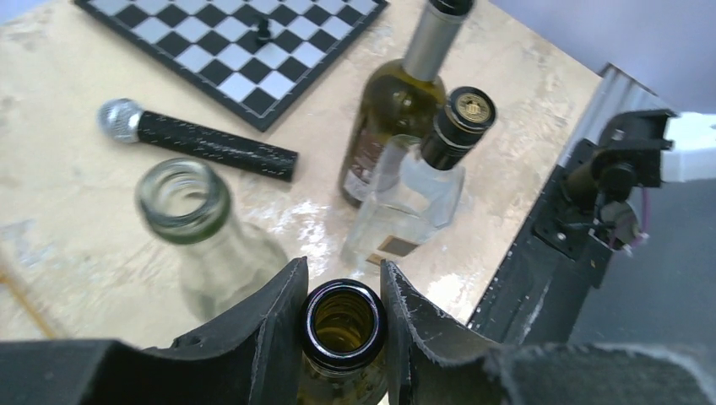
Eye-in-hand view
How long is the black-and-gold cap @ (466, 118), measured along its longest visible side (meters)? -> 0.052 meters
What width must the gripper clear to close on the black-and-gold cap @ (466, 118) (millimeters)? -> 26 millimeters
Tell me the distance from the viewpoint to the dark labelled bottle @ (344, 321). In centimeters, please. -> 13.1 centimeters
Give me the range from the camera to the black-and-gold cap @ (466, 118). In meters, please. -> 0.189 meters
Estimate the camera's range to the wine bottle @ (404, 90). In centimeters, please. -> 27.8 centimeters
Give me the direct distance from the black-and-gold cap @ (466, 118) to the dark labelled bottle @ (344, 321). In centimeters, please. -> 12.1 centimeters
